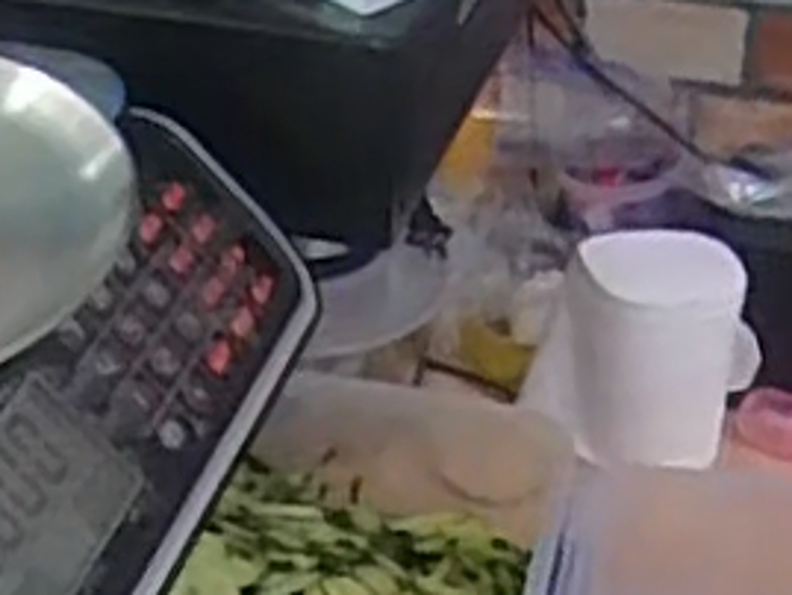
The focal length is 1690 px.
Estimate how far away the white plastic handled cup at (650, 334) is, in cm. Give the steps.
Edges: (663, 229), (663, 468)
Physical size ~ 14.0 cm
Size in pixels = 468 - 229 = 239 px
Distance from the camera = focal length * physical size / size in pixels = 1690 * 14.0 / 239 = 99.0 cm
